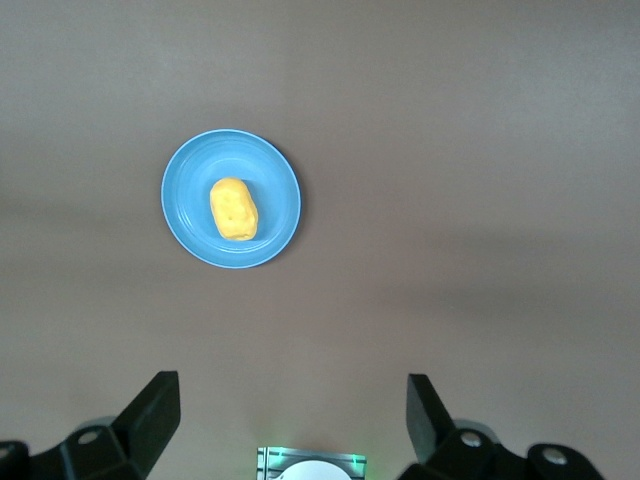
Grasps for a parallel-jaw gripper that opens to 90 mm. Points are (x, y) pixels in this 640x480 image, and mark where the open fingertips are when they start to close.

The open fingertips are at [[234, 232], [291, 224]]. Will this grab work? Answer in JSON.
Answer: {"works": false, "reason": "finger_hits_object"}

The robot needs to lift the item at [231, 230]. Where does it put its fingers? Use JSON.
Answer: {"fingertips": [[209, 213], [266, 203]]}

